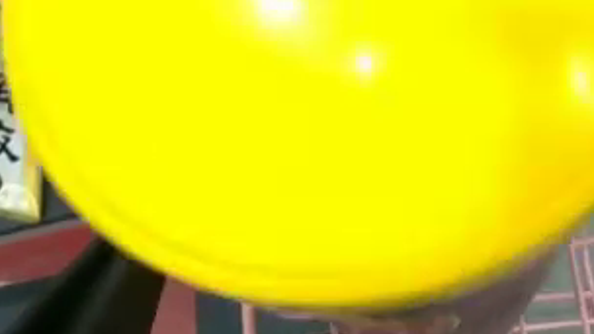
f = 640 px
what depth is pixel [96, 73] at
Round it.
6 cm from the camera.
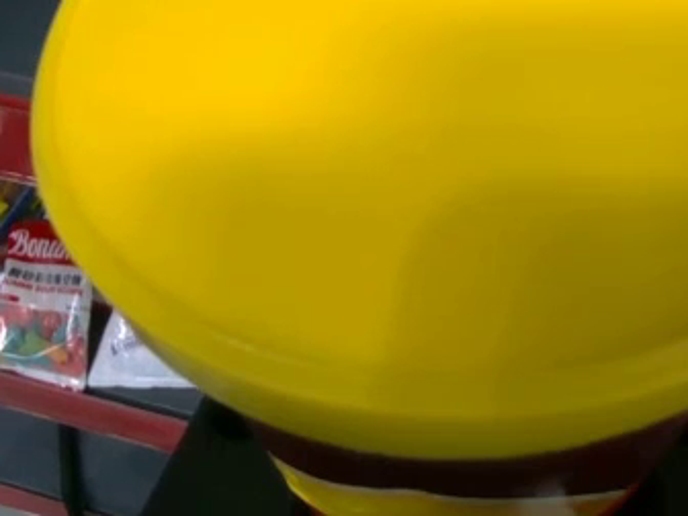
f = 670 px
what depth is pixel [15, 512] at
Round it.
107 cm from the camera.
